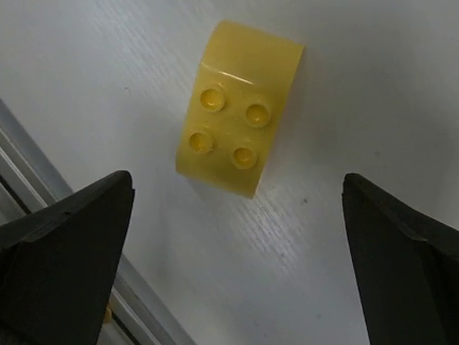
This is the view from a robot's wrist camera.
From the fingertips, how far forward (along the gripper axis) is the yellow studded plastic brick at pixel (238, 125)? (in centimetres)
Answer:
Around 1 centimetre.
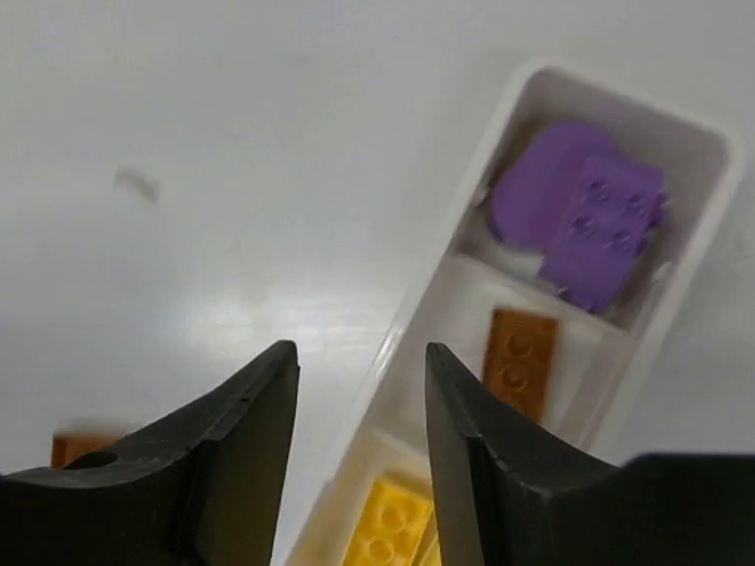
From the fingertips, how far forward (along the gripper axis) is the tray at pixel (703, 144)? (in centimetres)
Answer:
Around 11 centimetres.
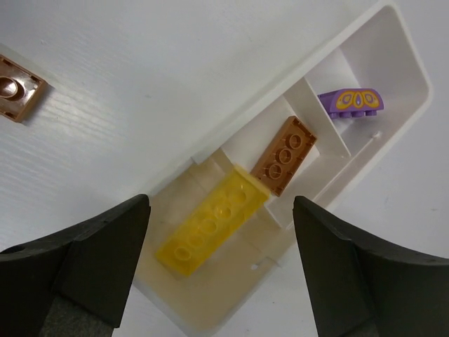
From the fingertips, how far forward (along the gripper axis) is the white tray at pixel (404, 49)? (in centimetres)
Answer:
Around 14 centimetres.
